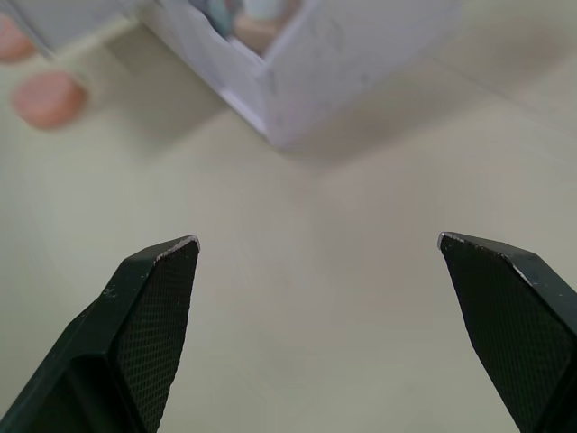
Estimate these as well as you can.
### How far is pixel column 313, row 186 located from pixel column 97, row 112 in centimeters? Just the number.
19.4

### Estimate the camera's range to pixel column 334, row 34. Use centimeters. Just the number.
21.0

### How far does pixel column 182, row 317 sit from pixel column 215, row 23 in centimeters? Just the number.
22.1

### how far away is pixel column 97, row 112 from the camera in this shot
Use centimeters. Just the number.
28.8

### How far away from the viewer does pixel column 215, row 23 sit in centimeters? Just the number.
24.1

